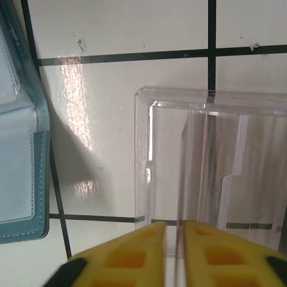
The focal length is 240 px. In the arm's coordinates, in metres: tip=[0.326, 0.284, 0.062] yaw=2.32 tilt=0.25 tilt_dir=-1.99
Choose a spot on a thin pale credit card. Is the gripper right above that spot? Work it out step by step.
Thin pale credit card: pixel (178, 204)
Where the gripper would land: (181, 185)
Gap right in the image ~ -0.002 m
Gap up in the image ~ -0.013 m
Image right, in the arm's axes = (cos(yaw), sin(yaw)) = (cos(2.32), sin(2.32)) = (-0.681, 0.732)
Image up, in the arm's axes = (-sin(yaw), cos(yaw)) = (-0.732, -0.681)
Move = gap right * image right + gap up * image up = -0.002 * (-0.681, 0.732) + (-0.013) * (-0.732, -0.681) = (0.011, 0.007) m
Goal = tip + move = (0.326, 0.284) + (0.011, 0.007) = (0.337, 0.291) m
Length of the move = sqrt(0.011**2 + 0.007**2) = 0.013 m
Lined up (within 0.02 m)? 0.013 < 0.02, so yes
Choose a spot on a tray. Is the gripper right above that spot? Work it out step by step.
Tray: pixel (143, 155)
Where the gripper would land: (181, 185)
Gap right in the image ~ -0.023 m
Gap up in the image ~ 0.018 m
Image right, in the arm's axes = (cos(yaw), sin(yaw)) = (cos(2.32), sin(2.32)) = (-0.681, 0.732)
Image up, in the arm's axes = (-sin(yaw), cos(yaw)) = (-0.732, -0.681)
Move = gap right * image right + gap up * image up = -0.023 * (-0.681, 0.732) + 0.018 * (-0.732, -0.681) = (0.002, -0.029) m
Goal = tip + move = (0.326, 0.284) + (0.002, -0.029) = (0.328, 0.255) m
Length of the move = sqrt(0.002**2 + (-0.029)**2) = 0.029 m
Lined up (within 0.02 m)? 0.029 >= 0.02, so no
